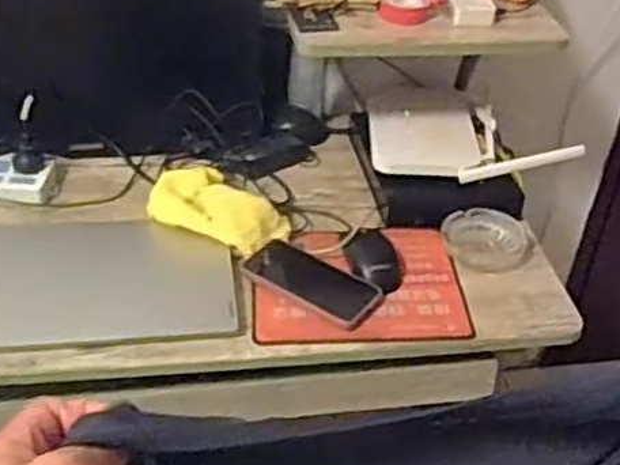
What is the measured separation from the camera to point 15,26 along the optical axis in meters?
1.097

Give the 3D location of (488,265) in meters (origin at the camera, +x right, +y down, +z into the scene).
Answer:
(0.215, 0.039, 1.011)

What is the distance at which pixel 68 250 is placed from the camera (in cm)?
103.7

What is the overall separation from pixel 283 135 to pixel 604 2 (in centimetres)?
53.4

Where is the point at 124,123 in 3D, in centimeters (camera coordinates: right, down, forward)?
(-25.0, -14.9, 116.4)

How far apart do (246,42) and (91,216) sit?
0.314 metres

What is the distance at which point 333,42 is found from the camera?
103.1 centimetres

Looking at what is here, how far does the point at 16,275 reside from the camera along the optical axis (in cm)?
100.8

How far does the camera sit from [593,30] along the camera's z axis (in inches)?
51.21

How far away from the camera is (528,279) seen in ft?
3.382

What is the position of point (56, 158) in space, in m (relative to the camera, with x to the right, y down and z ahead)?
(-0.330, -0.098, 1.126)

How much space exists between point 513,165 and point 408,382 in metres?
0.335

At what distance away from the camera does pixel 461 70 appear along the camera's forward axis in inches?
48.64

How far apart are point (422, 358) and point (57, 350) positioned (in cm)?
38.5

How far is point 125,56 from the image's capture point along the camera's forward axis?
1136 millimetres

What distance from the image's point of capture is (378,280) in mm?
1017

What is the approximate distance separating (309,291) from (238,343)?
1.143ft

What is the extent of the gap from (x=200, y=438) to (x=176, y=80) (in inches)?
33.21
